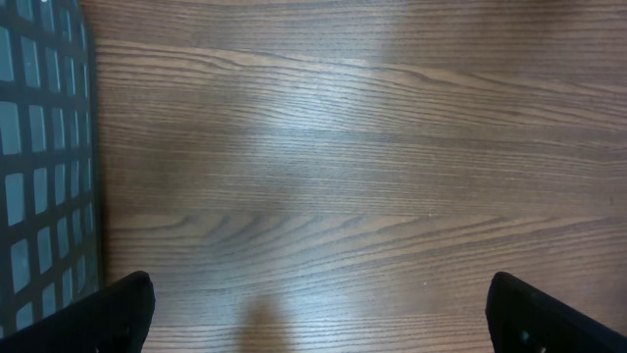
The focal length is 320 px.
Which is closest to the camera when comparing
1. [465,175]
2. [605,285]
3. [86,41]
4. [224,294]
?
[86,41]

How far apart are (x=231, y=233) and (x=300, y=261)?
0.079 meters

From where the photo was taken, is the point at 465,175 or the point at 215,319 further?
the point at 465,175

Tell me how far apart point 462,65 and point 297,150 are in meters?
0.204

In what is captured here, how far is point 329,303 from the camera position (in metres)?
0.357

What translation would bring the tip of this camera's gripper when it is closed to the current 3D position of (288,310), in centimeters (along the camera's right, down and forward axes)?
(-2.8, 11.2, 25.5)

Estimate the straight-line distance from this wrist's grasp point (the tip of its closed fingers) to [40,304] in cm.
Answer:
19.0

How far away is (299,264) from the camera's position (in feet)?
1.132

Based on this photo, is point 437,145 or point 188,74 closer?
point 188,74

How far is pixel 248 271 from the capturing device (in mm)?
337

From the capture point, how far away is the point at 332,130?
331mm

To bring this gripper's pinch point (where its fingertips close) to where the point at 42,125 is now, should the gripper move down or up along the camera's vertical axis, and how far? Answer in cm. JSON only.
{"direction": "up", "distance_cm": 6.5}

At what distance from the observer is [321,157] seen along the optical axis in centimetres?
33.3

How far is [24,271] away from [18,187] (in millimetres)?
46

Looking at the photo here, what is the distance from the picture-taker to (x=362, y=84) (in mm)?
330

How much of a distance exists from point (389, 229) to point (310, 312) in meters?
0.128

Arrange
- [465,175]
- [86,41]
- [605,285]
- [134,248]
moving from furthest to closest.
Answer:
[605,285]
[465,175]
[134,248]
[86,41]

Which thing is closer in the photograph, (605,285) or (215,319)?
(215,319)

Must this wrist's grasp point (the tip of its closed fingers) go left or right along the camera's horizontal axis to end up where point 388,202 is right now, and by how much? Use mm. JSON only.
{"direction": "right", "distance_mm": 82}

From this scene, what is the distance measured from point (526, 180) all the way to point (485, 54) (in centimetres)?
15.7

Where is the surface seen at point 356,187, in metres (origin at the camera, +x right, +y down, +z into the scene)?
(0.044, 0.011, 0.344)

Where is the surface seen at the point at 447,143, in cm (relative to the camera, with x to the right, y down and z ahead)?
(14.8, -3.8, 35.5)

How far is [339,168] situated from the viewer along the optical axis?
0.338 metres

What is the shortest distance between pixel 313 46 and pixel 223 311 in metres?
0.290

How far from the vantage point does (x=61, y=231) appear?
0.699 feet

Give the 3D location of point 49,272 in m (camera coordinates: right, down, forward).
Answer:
(-0.166, 0.059, 0.197)

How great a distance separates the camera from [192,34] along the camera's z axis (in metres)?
0.296
